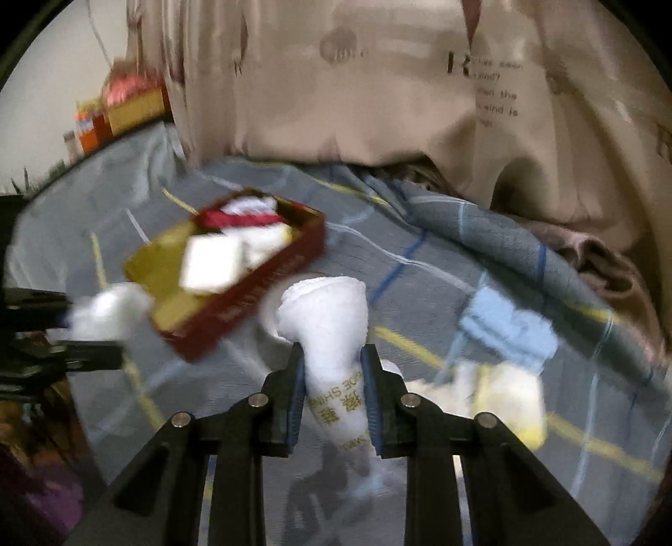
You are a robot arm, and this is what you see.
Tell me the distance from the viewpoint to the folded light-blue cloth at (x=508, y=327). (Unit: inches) 8.3 inches
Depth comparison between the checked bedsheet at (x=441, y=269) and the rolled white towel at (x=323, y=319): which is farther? the checked bedsheet
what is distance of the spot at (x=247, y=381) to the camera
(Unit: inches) 8.3 inches
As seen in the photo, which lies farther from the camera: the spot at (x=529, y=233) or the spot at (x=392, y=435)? the spot at (x=529, y=233)
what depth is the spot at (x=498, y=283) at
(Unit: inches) 10.9 inches
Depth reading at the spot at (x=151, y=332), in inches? 9.6 inches
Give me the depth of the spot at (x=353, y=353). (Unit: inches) 4.5 inches
